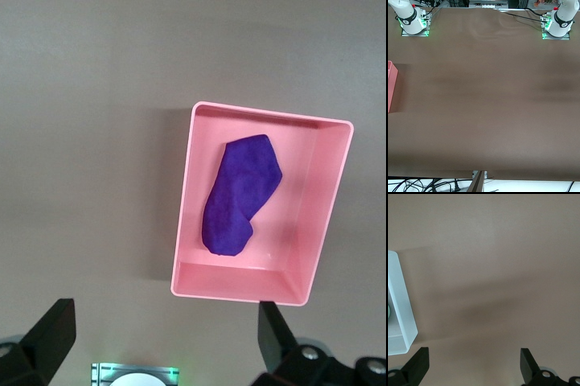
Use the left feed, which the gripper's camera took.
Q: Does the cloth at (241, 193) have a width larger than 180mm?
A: No.
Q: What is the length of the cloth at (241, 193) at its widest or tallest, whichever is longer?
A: 23.0cm or so.
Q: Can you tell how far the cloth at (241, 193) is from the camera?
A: About 55.6cm from the camera.
